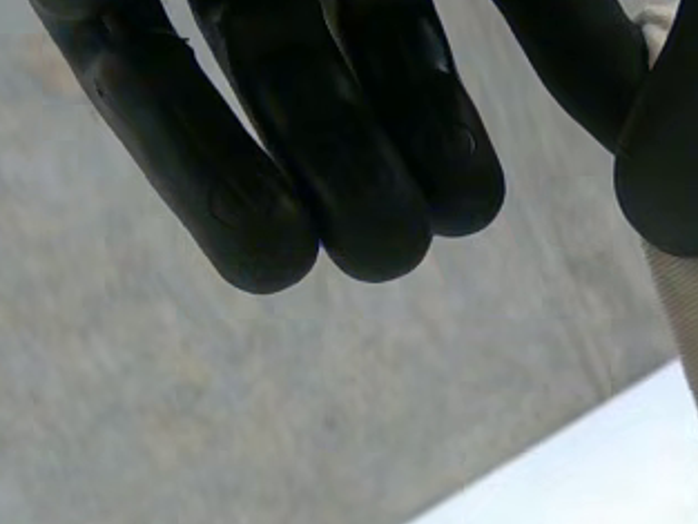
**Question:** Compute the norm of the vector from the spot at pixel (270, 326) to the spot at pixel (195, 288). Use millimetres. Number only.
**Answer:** 58

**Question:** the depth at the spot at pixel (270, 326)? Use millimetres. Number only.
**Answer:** 631

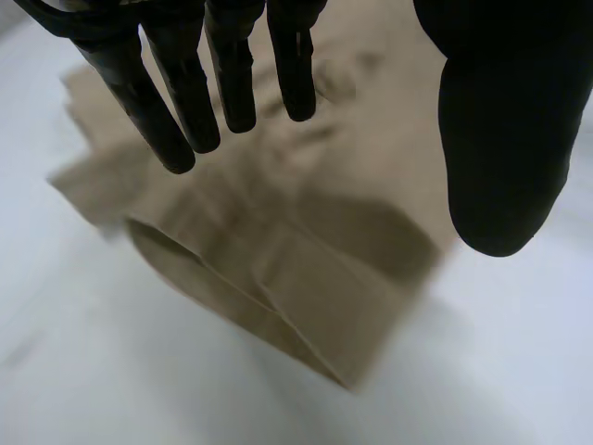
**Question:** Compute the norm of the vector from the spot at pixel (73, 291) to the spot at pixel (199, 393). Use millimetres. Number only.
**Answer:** 122

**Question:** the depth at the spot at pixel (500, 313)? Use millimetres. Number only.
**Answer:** 167

